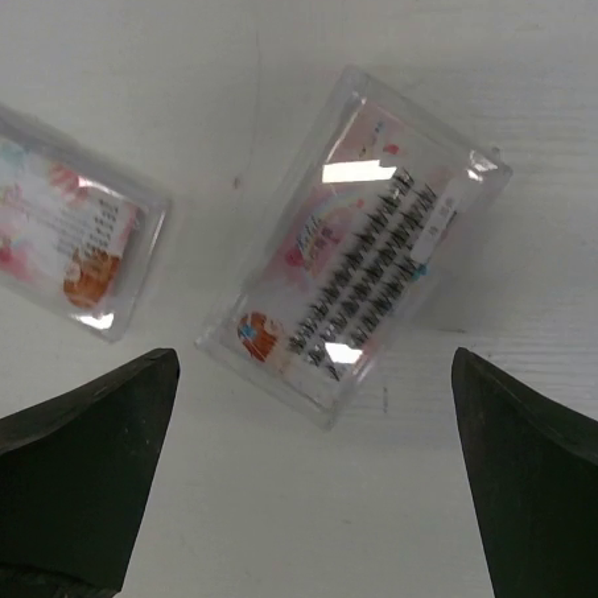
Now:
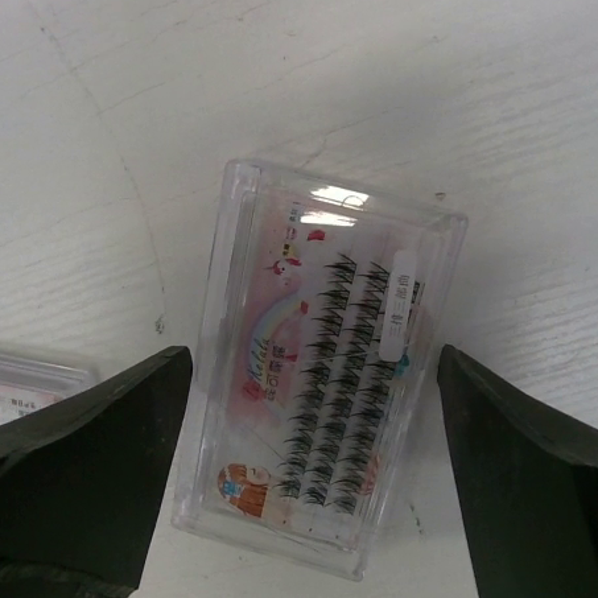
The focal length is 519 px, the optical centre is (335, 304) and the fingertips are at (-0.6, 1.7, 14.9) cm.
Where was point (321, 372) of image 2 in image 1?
[355, 258]
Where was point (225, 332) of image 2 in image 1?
[290, 204]
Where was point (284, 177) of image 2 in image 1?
[384, 94]
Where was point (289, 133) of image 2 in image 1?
[399, 61]
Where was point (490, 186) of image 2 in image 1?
[535, 155]
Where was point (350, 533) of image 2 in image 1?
[330, 397]
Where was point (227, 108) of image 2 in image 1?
[359, 25]
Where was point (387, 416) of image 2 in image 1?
[393, 309]
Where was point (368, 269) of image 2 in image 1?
[421, 189]
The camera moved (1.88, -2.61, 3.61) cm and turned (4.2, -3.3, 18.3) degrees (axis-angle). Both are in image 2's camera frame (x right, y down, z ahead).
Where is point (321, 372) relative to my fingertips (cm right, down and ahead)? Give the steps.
Match in image 1: (355, 258)
Lens distortion: small
Without the rotation = (355, 258) rotated by (-4.2, 3.3, -18.3) degrees = (375, 287)
Shift in y = 287 - 372 = -85 px
Pixels from centre = 287 - 304 = -17 px
Depth = (focal length · move down - pixels from centre · move ahead) / shift = (519 · (-2.61) - (-17) · 3.61) / (-85) = (-1354.59 - (-61.37)) / (-85) = -1293.22 / (-85) = 15.2 cm
Right of the camera = (x - centre x) · depth / focal length = (321 - 335) · 15.2 / 519 = -0.4 cm
Down from the camera = (y - centre y) · depth / focal length = (372 - 304) · 15.2 / 519 = 2.0 cm
From the fingertips = (right, down, depth) - fingertips = (-0.4, 2.0, 15.2) - (-0.6, 1.7, 14.9) = (0.2, 0.3, 0.3) cm
Between the fingers? yes
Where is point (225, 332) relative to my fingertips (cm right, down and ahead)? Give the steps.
Match in image 1: (290, 204)
Lens distortion: small
Without the rotation = (290, 204) rotated by (-4.2, 3.3, -18.3) degrees = (297, 257)
Shift in y = 257 - 332 = -75 px
Pixels from centre = 257 - 304 = -47 px
Depth = (focal length · move down - pixels from centre · move ahead) / shift = (519 · (-2.61) - (-47) · 3.61) / (-75) = (-1354.59 - (-169.67)) / (-75) = -1184.92 / (-75) = 15.8 cm
Right of the camera = (x - centre x) · depth / focal length = (225 - 335) · 15.8 / 519 = -3.3 cm
Down from the camera = (y - centre y) · depth / focal length = (332 - 304) · 15.8 / 519 = 0.9 cm
From the fingertips = (right, down, depth) - fingertips = (-3.3, 0.9, 15.8) - (-0.6, 1.7, 14.9) = (-2.7, -0.8, 0.9) cm
Between the fingers? maybe
